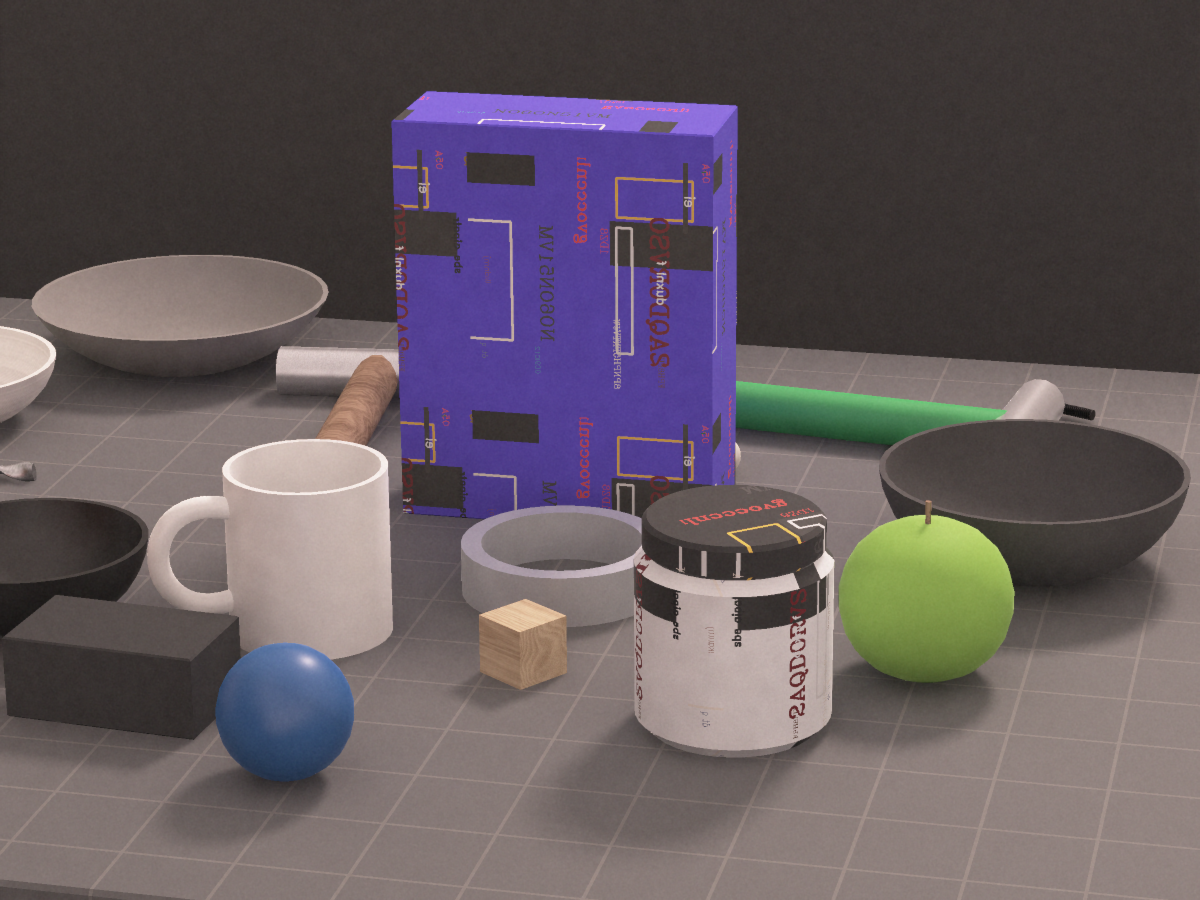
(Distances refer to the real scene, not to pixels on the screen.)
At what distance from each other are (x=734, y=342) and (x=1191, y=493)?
24.5 cm

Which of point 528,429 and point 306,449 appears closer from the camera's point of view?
point 306,449

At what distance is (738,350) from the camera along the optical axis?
192.1 centimetres

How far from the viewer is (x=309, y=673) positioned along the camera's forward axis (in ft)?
4.455

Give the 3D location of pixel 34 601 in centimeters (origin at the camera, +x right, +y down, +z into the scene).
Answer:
(-25.1, 6.7, 149.2)

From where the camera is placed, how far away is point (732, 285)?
5.410 feet

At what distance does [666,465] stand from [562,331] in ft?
0.272

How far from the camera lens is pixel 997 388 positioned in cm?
185.2

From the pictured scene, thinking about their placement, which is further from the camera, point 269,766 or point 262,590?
point 262,590

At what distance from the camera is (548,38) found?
2.162 metres

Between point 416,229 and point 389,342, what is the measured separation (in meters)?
0.322

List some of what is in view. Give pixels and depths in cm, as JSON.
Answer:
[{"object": "jar", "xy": [733, 620], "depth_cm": 137.2}, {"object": "ball", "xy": [284, 711], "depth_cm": 134.9}]

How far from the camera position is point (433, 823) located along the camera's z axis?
134.3cm

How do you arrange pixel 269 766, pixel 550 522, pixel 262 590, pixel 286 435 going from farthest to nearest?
1. pixel 286 435
2. pixel 550 522
3. pixel 262 590
4. pixel 269 766

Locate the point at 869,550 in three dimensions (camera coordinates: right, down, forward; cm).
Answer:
(11.7, 4.3, 145.3)

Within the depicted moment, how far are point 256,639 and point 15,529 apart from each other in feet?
0.505

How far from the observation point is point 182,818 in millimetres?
1349

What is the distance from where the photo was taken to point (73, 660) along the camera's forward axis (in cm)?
142.5
